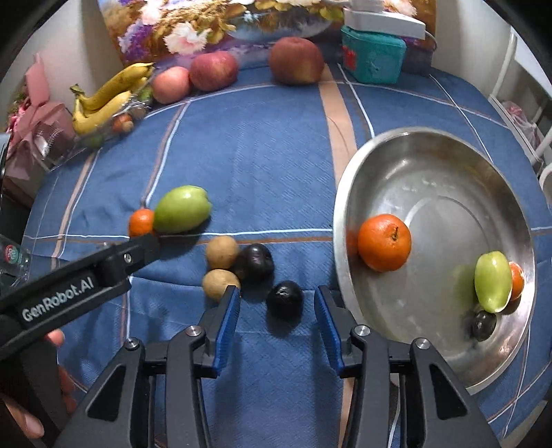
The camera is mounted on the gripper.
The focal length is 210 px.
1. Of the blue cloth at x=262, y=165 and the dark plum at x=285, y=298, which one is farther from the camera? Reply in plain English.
Looking at the dark plum at x=285, y=298 and the blue cloth at x=262, y=165, the one further back is the blue cloth.
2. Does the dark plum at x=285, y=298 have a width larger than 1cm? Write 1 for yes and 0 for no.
1
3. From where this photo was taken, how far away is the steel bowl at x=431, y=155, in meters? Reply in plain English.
The estimated depth of the steel bowl at x=431, y=155 from the camera is 0.155m.
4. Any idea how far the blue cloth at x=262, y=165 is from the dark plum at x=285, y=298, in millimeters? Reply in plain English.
A straight line from the blue cloth at x=262, y=165 to the dark plum at x=285, y=298 would be 121mm long.
